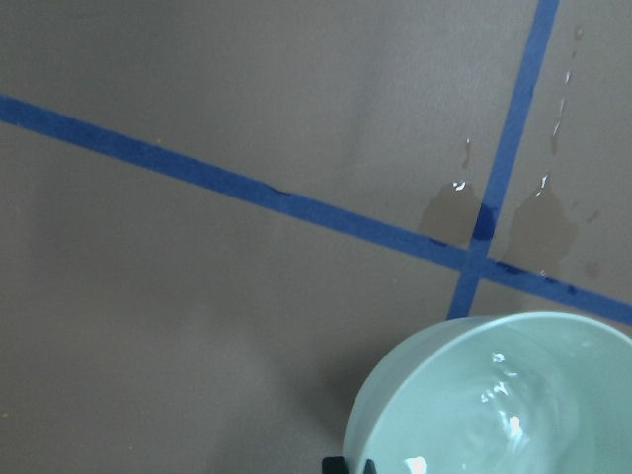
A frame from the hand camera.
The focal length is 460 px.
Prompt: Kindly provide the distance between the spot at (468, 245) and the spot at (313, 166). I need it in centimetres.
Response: 7.9

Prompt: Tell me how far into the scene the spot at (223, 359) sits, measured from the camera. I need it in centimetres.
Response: 19.5

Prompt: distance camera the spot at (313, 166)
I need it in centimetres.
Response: 19.7

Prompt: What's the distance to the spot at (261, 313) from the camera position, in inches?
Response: 7.7

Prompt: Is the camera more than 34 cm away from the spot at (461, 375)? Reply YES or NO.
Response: NO

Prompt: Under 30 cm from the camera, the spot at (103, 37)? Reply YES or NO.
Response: YES

